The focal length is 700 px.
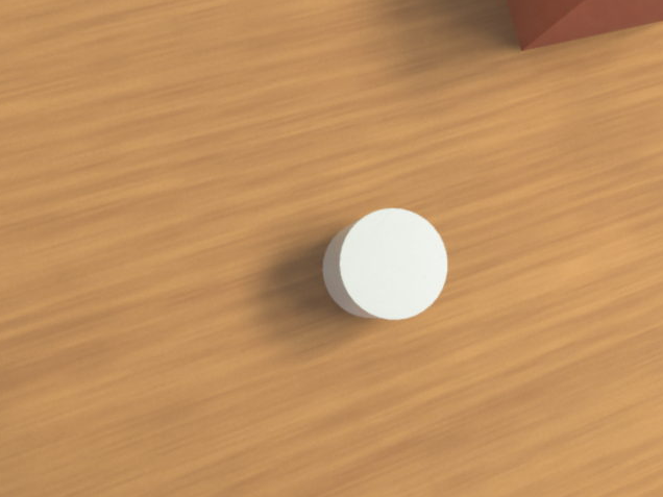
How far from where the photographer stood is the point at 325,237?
0.600 feet

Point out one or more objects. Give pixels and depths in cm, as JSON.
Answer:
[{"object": "cap", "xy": [386, 265], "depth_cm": 16.0}]

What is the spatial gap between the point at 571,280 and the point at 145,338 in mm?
116

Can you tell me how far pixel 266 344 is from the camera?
178mm

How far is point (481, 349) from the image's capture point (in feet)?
0.62

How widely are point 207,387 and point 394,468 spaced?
0.05 metres

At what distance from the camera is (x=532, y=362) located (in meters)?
0.19

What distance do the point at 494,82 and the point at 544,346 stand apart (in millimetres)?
76

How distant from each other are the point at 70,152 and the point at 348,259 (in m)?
0.07

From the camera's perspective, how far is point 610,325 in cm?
19.5

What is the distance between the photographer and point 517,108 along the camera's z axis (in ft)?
0.64

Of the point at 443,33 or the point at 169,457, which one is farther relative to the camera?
the point at 443,33

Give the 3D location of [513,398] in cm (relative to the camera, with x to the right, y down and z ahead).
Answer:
(5.0, 4.1, 18.9)

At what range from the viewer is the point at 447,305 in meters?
0.19

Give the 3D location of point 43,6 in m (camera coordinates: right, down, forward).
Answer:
(-0.071, -0.060, 0.175)

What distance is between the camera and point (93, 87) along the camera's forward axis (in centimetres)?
17.6
